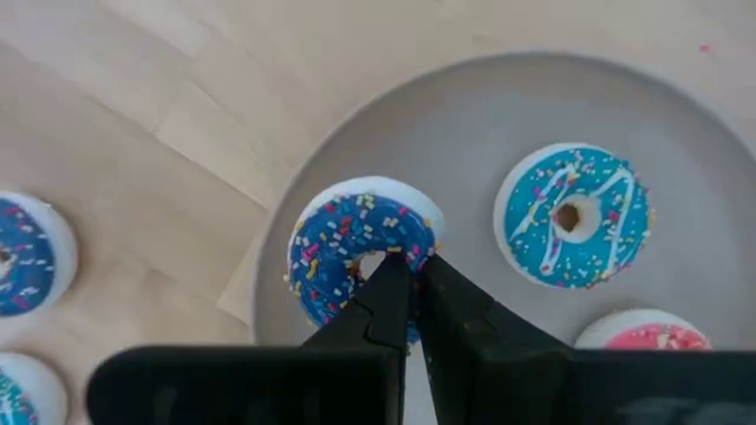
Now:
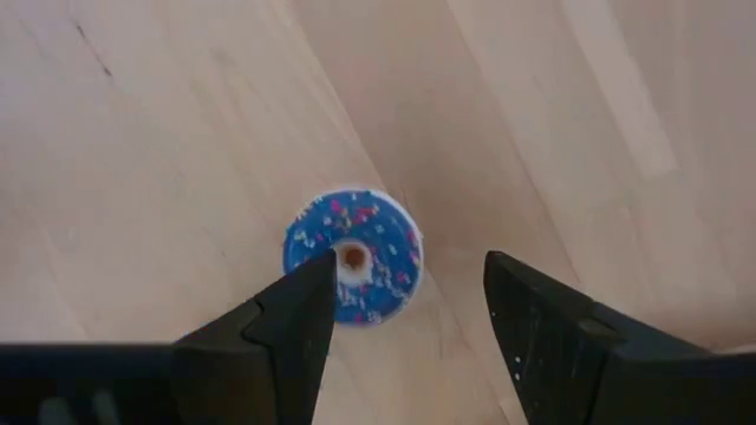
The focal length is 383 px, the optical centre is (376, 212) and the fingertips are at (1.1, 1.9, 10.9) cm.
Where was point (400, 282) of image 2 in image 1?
[25, 252]
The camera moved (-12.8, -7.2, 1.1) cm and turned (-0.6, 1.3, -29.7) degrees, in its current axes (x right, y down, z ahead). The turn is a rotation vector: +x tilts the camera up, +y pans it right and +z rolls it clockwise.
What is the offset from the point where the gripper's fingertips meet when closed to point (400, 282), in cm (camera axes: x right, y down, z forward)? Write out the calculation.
In image 1: (25, 252)
Lens distortion: small
With the camera's turn undone = (25, 252) rotated by (0.6, -1.3, 29.7) degrees = (37, 64)
Shift in x = 37 - 400 = -363 px
Pixels from centre = 37 - 376 = -339 px
Depth = (focal length * move right - pixels from centre * move ahead) / shift = (383 * (-12.8) - (-339) * 1.1) / (-363) = (-4902.4 - (-372.9)) / (-363) = -4529.5 / (-363) = 12.5 cm
Right of the camera = (x - centre x) * depth / focal length = (400 - 376) * 12.5 / 383 = 0.8 cm
Down from the camera = (y - centre y) * depth / focal length = (282 - 212) * 12.5 / 383 = 2.3 cm
From the fingertips = (right, down, depth) - fingertips = (0.8, 2.3, 12.5) - (1.1, 1.9, 10.9) = (-0.3, 0.4, 1.6) cm
Between the fingers? maybe
